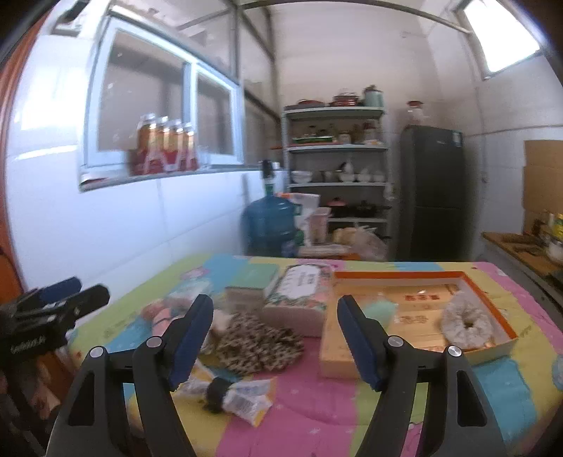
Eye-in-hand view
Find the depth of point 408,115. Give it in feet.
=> 5.8 feet
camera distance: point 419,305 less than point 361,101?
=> yep
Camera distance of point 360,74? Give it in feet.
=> 5.8 feet
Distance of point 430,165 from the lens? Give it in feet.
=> 4.7 feet
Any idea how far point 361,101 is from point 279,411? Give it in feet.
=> 7.6 feet
